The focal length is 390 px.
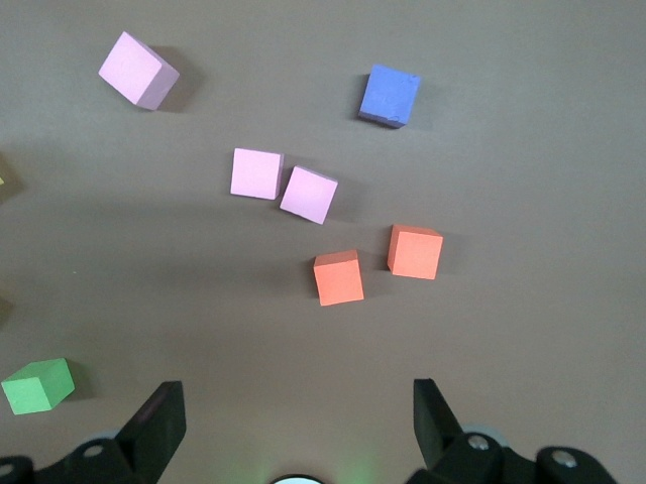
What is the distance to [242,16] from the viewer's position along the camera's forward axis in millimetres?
526

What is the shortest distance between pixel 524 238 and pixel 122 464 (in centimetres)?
59.8

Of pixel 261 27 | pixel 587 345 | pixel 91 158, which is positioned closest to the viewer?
pixel 261 27

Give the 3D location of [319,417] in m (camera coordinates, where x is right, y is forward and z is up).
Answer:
(-0.009, 0.660, -0.296)

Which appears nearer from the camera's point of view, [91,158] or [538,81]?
[538,81]

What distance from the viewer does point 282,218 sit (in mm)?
585

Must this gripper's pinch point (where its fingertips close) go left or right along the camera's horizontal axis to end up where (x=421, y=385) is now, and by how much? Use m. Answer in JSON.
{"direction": "right", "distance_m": 0.047}

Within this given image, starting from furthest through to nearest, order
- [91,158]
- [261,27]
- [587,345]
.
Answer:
[587,345] → [91,158] → [261,27]

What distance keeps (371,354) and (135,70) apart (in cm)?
52.7

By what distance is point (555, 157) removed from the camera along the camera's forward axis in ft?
1.813

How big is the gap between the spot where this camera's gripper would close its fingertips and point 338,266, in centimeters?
37.6

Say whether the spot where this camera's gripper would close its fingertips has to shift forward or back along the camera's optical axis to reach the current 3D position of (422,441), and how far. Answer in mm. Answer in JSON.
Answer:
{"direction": "back", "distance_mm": 29}

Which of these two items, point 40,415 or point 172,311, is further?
point 40,415

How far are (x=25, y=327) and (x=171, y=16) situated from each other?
0.543 meters

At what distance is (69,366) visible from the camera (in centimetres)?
65.3

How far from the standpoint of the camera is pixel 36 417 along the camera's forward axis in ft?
2.223

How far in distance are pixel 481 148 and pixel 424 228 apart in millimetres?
138

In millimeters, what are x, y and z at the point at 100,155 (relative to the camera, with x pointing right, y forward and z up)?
(-332, 573, 130)

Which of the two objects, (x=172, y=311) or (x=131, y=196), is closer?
(x=131, y=196)

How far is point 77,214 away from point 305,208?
36.1cm

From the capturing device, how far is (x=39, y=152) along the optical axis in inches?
22.62

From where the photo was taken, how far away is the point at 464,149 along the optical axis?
55.5 cm

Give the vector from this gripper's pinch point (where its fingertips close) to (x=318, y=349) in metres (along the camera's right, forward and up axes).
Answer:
(0.000, 0.467, -0.112)

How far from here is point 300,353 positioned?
634 millimetres

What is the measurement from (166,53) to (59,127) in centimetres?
19.4

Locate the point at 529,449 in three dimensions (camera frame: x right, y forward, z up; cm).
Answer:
(34.9, 66.0, -35.2)

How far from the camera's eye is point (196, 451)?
683mm
